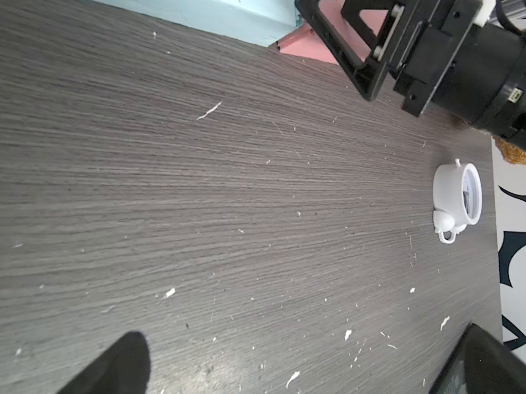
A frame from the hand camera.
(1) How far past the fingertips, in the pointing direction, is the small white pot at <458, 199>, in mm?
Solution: 327 mm.
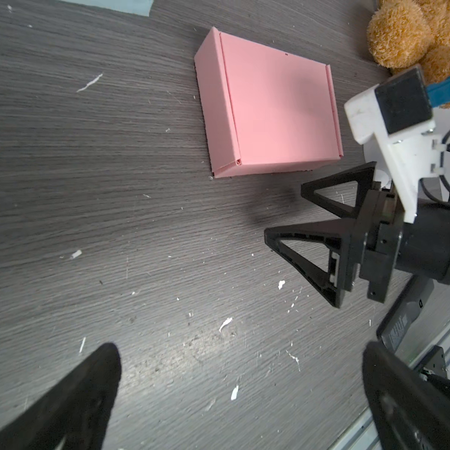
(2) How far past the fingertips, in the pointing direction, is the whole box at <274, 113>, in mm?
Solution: 183 mm.
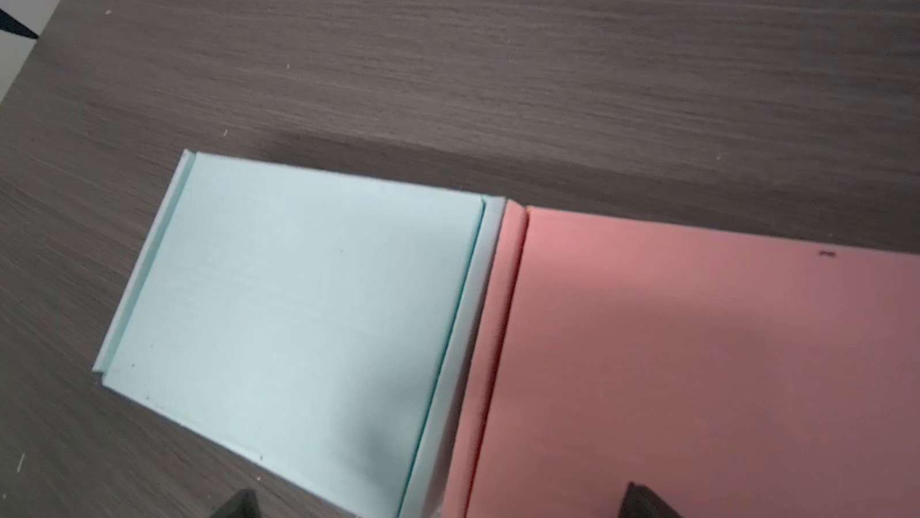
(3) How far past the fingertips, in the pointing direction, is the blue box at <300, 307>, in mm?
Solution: 61 mm.
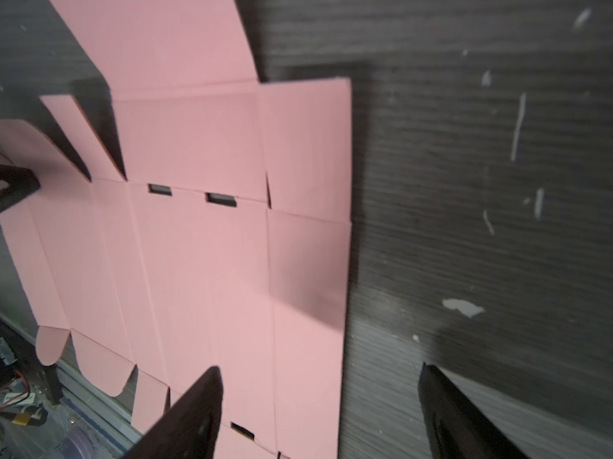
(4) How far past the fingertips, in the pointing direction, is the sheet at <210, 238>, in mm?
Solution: 53 mm.
